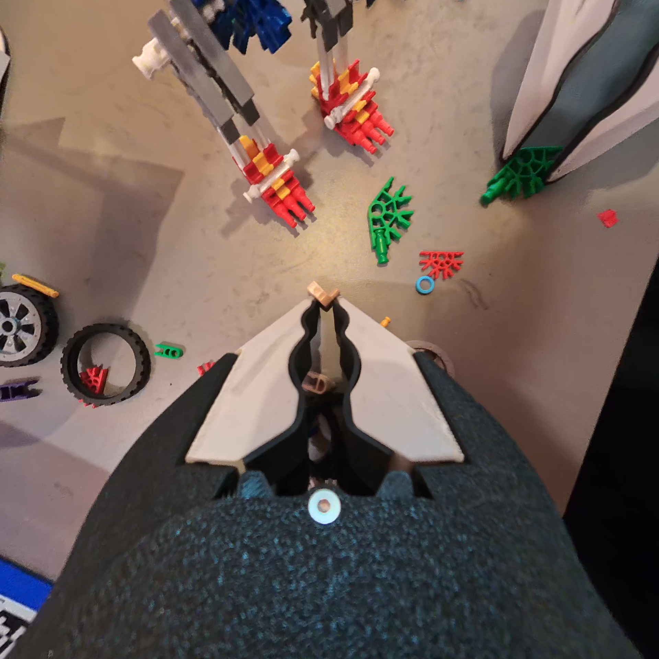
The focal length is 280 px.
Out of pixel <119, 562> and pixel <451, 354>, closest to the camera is pixel <119, 562>.
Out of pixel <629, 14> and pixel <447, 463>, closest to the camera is pixel <447, 463>.
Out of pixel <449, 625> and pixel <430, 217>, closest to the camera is pixel <449, 625>.
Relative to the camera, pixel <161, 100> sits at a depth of 154 mm.
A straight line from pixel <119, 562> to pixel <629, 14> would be 297 mm long.
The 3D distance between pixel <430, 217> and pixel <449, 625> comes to 158 mm.
